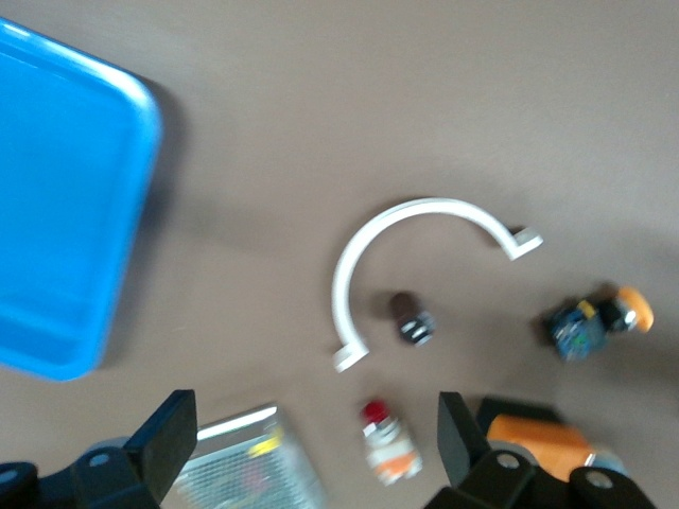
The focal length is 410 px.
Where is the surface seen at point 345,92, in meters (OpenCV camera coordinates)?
(0.002, -0.128, 0.314)

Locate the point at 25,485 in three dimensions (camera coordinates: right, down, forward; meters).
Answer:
(-0.075, 0.053, 0.097)

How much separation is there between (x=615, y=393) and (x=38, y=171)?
553mm

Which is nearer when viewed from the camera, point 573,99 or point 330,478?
point 573,99

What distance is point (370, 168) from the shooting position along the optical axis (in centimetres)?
33.1

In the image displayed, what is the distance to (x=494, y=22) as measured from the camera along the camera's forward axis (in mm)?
301

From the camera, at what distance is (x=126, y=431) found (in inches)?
15.85

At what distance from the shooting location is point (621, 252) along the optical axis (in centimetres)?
35.3

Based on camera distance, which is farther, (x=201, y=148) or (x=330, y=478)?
(x=330, y=478)

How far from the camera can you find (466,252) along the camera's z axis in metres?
0.35

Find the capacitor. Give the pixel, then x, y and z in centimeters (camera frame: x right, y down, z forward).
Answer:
[414,317], at (5.5, 4.5, 31.7)

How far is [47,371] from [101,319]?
73mm

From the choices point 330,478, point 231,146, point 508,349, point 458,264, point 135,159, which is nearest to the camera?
point 135,159

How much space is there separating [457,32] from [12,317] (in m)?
0.44

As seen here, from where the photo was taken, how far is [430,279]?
35.9cm

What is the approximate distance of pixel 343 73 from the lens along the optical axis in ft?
1.02

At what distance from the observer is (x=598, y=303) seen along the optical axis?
0.36 m

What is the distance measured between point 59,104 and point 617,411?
56.5 centimetres
